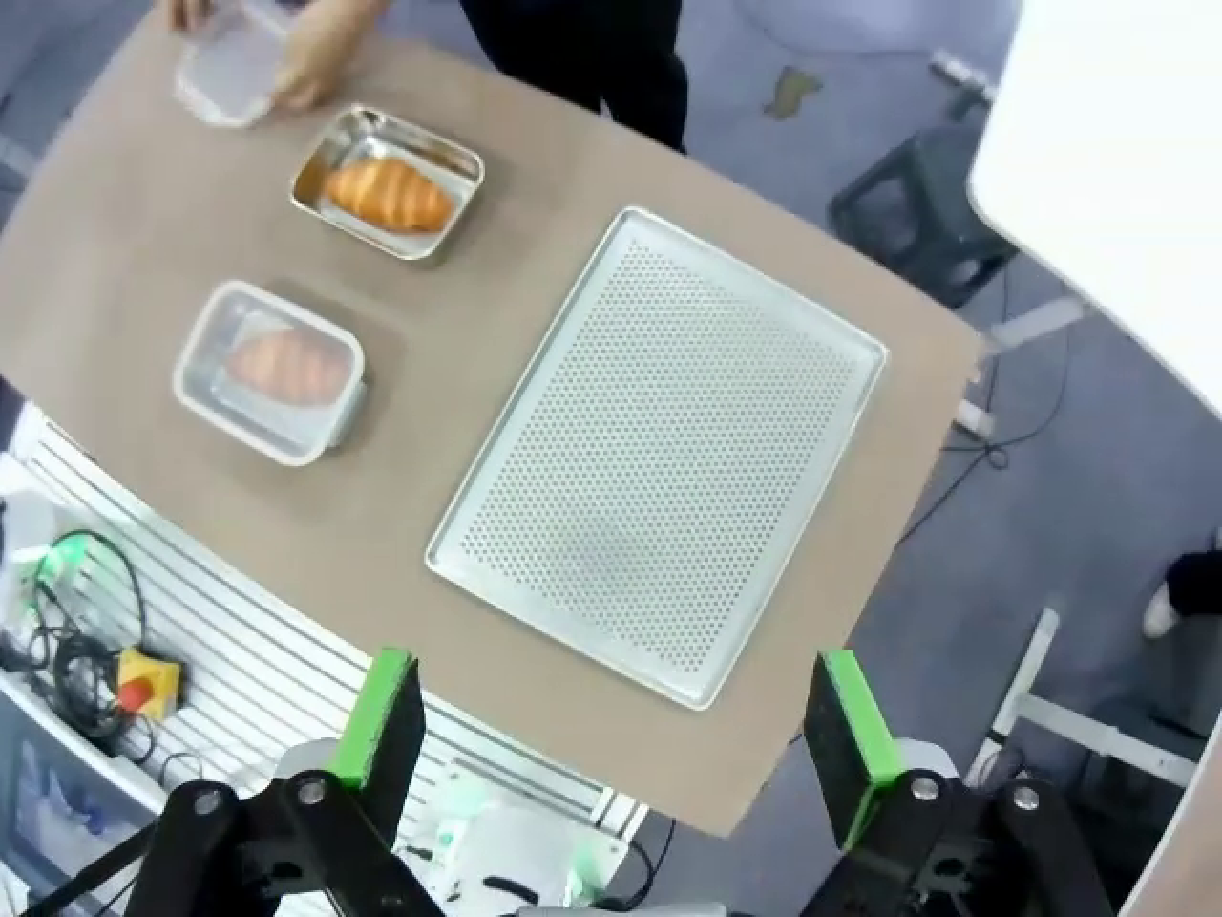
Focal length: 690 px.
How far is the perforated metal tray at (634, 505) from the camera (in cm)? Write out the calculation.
Physical span ~ 41.0 cm
Edge pixels: (561, 641), (761, 274)
Span in the image = sqrt((761 - 561)**2 + (641 - 274)**2) = 418 px
Depth = focal length * physical span / span in the image = 690 * 41.0 / 418 = 67.7 cm
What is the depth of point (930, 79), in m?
1.619
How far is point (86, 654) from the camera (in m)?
0.731
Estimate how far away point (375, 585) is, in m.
0.639
